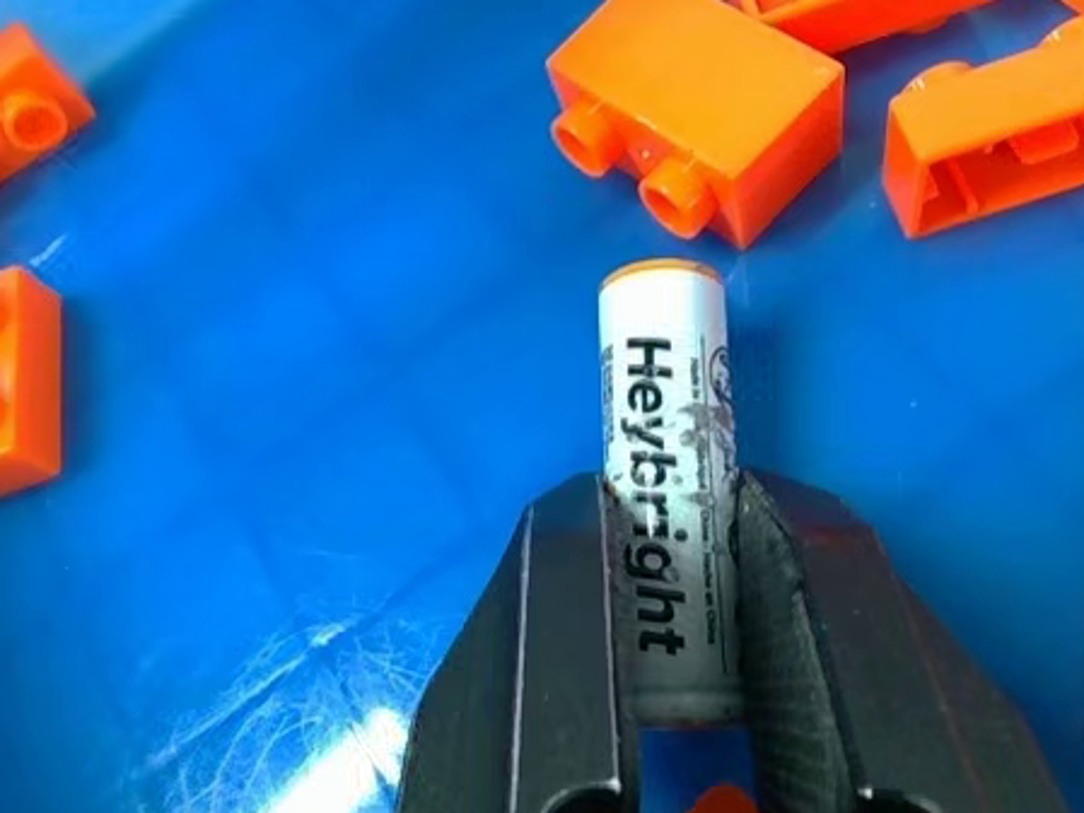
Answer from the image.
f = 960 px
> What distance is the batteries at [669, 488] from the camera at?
~0.096 metres
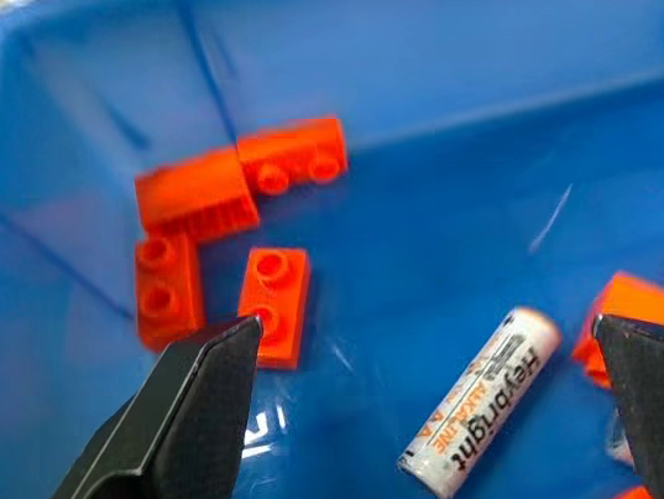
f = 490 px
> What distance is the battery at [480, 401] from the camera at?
~0.118 metres
